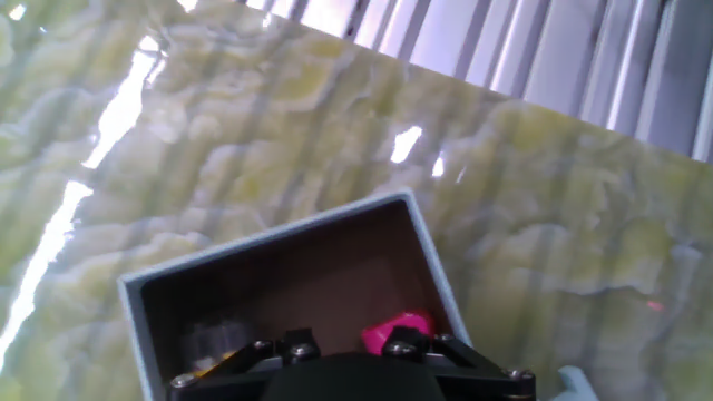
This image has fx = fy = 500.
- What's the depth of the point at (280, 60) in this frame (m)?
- 0.34 metres.
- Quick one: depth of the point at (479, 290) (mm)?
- 330 millimetres.
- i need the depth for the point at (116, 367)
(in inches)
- 12 inches.
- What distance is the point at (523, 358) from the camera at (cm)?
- 33 centimetres.
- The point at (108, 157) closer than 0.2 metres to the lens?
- No.
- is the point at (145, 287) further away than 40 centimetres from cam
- No.
